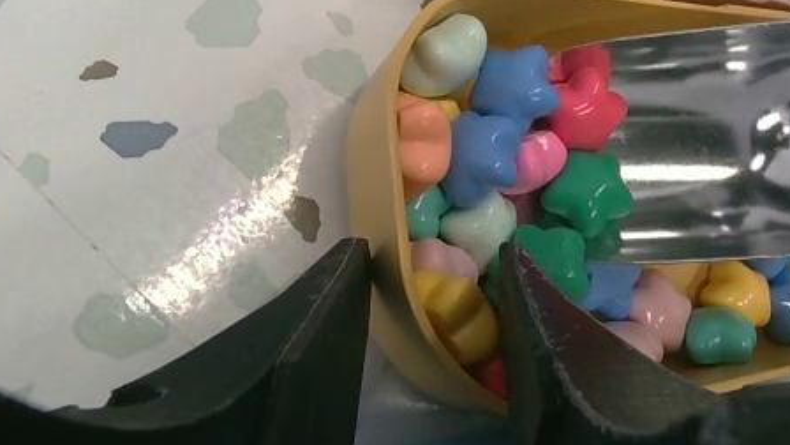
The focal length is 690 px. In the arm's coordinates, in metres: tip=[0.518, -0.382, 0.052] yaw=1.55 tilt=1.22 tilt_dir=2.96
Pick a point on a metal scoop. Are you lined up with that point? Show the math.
Metal scoop: at (787, 136)
Where the gripper would land, going straight down: (432, 255)
Error right in the picture ≈ 0.092 m
Error up in the picture ≈ 0.034 m
Picture right, in the arm's axes = (cos(yaw), sin(yaw)) = (cos(1.55), sin(1.55)) = (0.021, 1.000)
Picture up, in the arm's axes = (-sin(yaw), cos(yaw)) = (-1.000, 0.021)
Move = error right × picture right + error up × picture up = 0.092 × (0.021, 1.000) + 0.034 × (-1.000, 0.021) = (-0.032, 0.093) m
Goal = tip + move = (0.518, -0.382) + (-0.032, 0.093) = (0.486, -0.289) m
Distance to move = √((-0.032)² + 0.093²) = 0.098 m
Lined up (within 0.02 m)? 0.098 ≥ 0.02, so no
